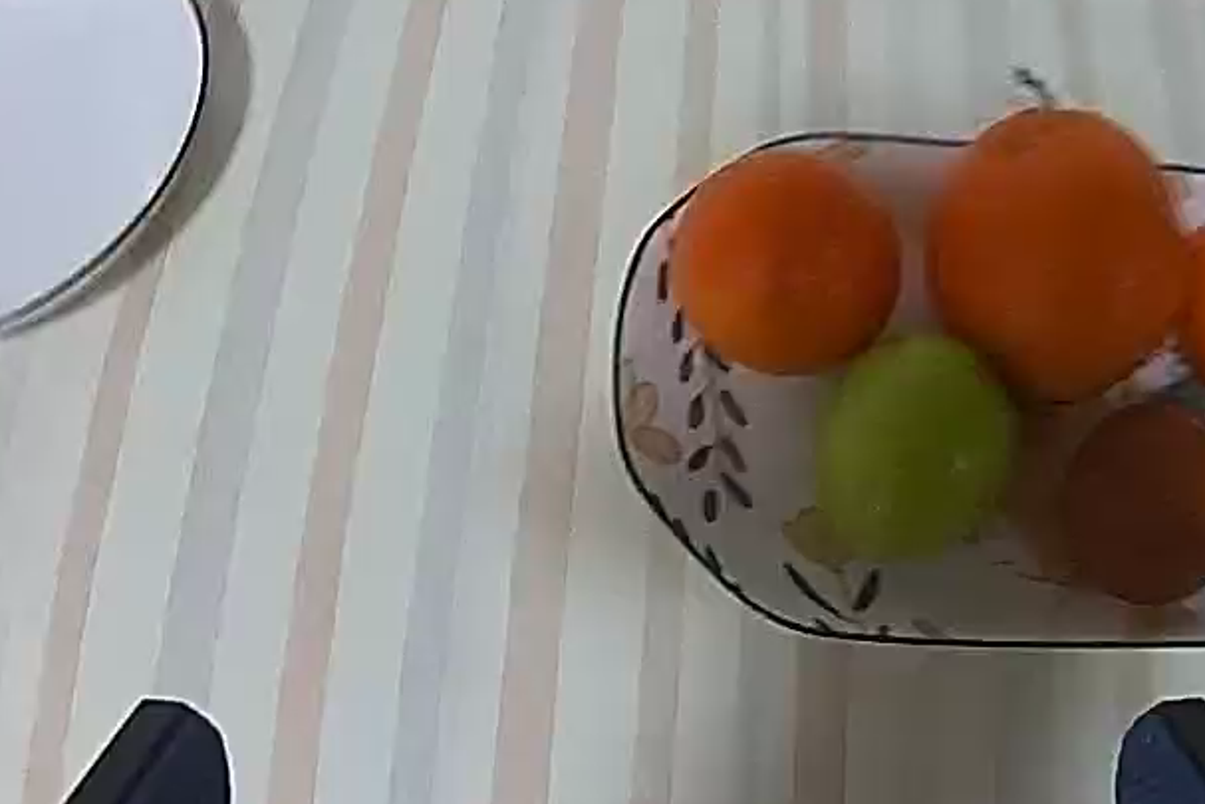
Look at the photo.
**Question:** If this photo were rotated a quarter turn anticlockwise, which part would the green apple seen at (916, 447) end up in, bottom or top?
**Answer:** top

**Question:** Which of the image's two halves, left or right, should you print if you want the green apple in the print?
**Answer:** right

